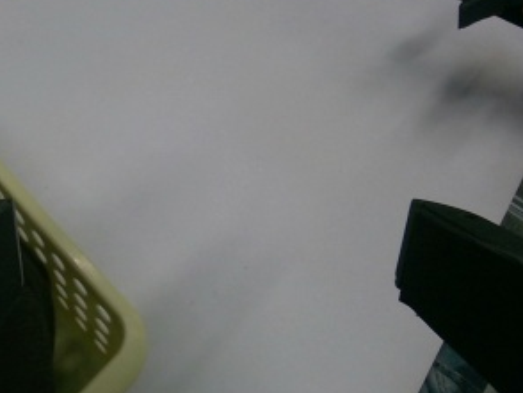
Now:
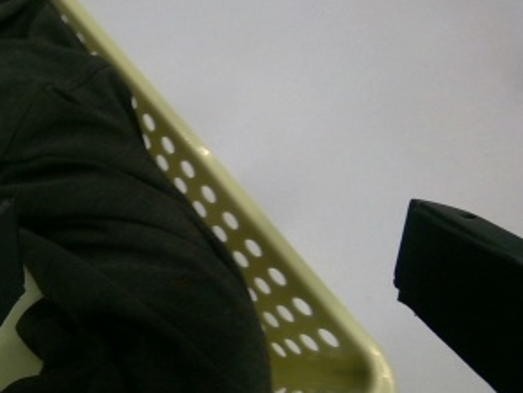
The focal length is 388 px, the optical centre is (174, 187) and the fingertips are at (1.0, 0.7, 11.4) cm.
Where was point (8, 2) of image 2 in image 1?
out of view
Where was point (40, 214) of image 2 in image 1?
out of view
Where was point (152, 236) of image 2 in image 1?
out of view
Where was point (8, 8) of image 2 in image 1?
out of view
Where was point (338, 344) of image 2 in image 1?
[108, 316]
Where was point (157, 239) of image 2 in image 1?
out of view
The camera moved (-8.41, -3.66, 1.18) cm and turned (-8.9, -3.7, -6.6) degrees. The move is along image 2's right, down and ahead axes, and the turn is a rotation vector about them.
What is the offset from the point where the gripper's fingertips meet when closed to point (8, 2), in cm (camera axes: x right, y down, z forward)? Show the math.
Same point in image 1: out of view, so can't triangulate
Depth by eye ≈ 19.7 cm
Right of the camera ≈ -8.6 cm
Down from the camera ≈ -9.5 cm
Offset = (right, down, depth) − fingertips = (-8.6, -9.5, 19.7) − (1.0, 0.7, 11.4) = (-9.6, -10.2, 8.3) cm
Between the fingers? no
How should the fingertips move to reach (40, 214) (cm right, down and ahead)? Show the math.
Same point in image 1: out of view, so can't triangulate
Depth by eye ≈ 16.4 cm
Right of the camera = (x − centre x) × depth ÷ focal length = (40 − 174) × 16.4 ÷ 388 = -5.7 cm
Down from the camera = (y − centre y) × depth ÷ focal length = (214 − 187) × 16.4 ÷ 388 = 1.1 cm
Offset = (right, down, depth) − fingertips = (-5.7, 1.1, 16.4) − (1.0, 0.7, 11.4) = (-6.7, 0.4, 5.0) cm
Between the fingers? no
